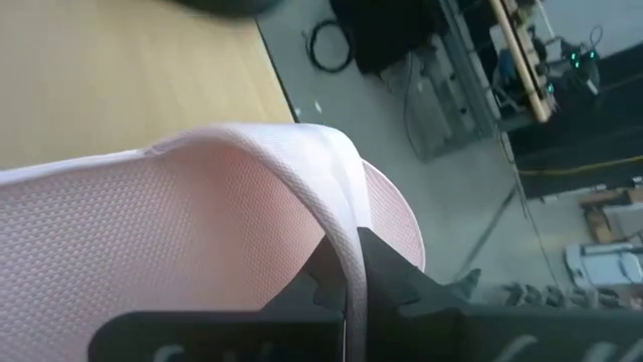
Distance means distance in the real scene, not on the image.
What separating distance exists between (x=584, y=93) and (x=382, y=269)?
2.792 metres

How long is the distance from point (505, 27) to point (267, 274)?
2.337m

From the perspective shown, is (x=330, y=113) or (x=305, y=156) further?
(x=330, y=113)

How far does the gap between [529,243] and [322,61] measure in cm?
335.1

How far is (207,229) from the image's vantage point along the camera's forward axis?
121mm

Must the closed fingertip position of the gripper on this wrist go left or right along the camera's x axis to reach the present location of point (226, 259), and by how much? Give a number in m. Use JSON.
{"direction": "left", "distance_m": 0.046}

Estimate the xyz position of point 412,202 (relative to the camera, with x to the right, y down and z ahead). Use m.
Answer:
(0.625, 0.133, 2.202)

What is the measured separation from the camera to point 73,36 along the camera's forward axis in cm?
13.4

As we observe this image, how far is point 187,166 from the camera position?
11.1cm

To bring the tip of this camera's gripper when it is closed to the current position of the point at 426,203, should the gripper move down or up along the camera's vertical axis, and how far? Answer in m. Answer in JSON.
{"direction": "down", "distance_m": 0.130}

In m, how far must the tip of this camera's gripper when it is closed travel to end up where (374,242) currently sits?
0.017

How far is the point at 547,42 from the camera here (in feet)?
7.343

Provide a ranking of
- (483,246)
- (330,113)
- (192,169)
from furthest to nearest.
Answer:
(483,246)
(330,113)
(192,169)

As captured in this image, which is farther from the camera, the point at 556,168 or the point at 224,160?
the point at 556,168

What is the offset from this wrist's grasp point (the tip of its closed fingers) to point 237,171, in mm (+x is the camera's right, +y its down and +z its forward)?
(-40, -23, 8)

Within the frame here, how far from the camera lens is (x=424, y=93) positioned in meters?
2.703

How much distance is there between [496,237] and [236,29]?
3.433 meters

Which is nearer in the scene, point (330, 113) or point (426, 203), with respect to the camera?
point (330, 113)

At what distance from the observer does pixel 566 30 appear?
9.714 feet

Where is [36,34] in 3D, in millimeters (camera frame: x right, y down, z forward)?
(-110, -57, 125)

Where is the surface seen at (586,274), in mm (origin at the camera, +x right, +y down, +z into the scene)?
(3580, 1223, 4336)

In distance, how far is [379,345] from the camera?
72 millimetres

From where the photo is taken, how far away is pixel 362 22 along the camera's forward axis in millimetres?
1993

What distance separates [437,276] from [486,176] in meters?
1.592

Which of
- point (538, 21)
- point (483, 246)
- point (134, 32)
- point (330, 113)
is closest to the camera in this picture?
point (134, 32)

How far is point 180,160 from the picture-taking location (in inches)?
4.31

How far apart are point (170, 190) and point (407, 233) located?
111 mm
